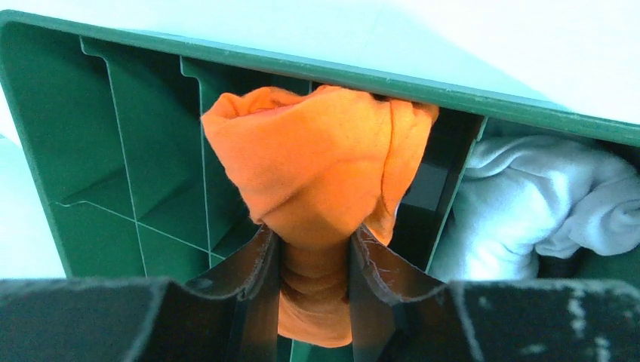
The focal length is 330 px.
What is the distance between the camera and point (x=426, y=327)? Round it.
approx. 0.05 metres

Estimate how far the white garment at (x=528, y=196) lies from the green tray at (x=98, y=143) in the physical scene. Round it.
approx. 0.28 metres

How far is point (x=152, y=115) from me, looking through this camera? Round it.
approx. 0.21 metres

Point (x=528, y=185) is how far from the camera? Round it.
approx. 0.16 metres

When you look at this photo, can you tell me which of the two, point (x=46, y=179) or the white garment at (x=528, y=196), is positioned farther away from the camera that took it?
point (x=46, y=179)

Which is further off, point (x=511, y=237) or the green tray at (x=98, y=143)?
the green tray at (x=98, y=143)

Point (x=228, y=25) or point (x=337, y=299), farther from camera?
point (x=228, y=25)

